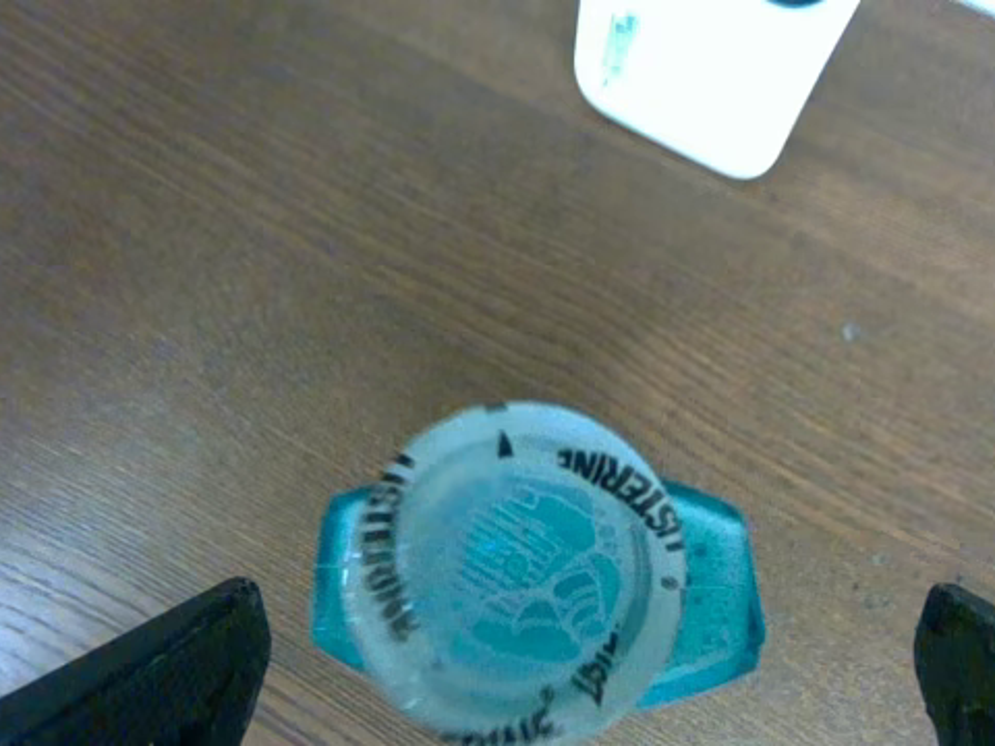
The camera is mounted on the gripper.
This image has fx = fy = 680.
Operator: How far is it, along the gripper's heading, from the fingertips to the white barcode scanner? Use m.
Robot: 0.191 m
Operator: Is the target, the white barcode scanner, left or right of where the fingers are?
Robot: Right
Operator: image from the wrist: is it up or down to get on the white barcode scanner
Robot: Up
